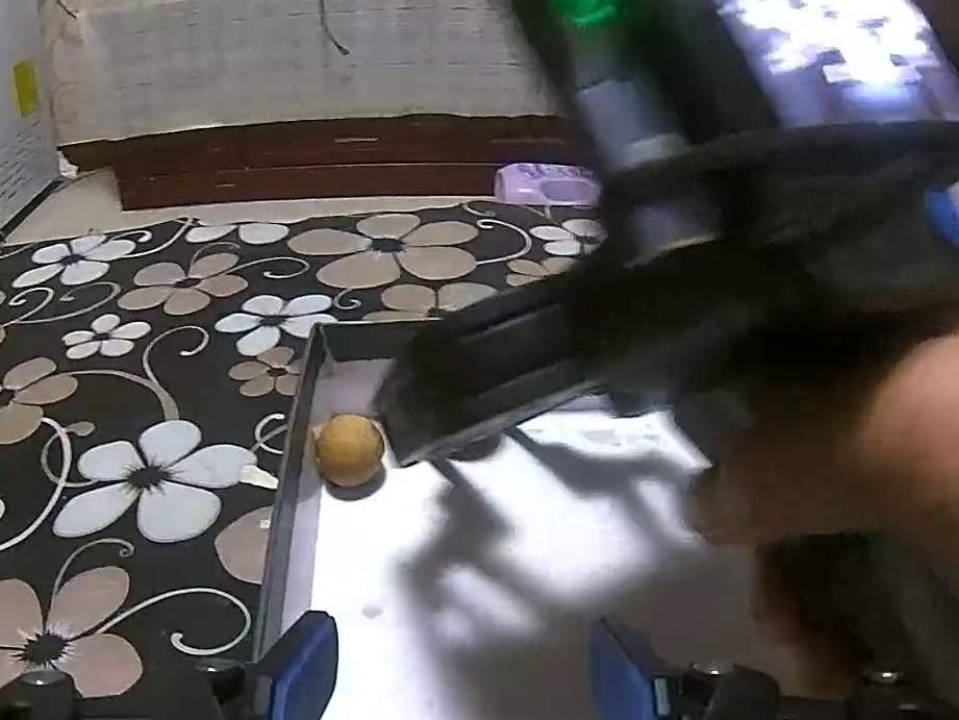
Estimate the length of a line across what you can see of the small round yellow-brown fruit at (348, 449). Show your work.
Physical size: about 2.5 cm
Edges: (342, 487), (355, 414)
Apparent size = sqrt((355 - 342)^2 + (487 - 414)^2) = 74 px
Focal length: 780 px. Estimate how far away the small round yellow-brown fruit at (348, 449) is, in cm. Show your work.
Distance from the camera = focal length * physical size / apparent size = 780 * 2.5 / 74 = 26.4 cm
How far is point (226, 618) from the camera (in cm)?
22.4
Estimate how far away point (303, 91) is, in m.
1.533
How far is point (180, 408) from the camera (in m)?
0.306
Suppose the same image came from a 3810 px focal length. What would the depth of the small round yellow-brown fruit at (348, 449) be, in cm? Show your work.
Distance from the camera = focal length * physical size / apparent size = 3810 * 2.5 / 74 = 128.7 cm
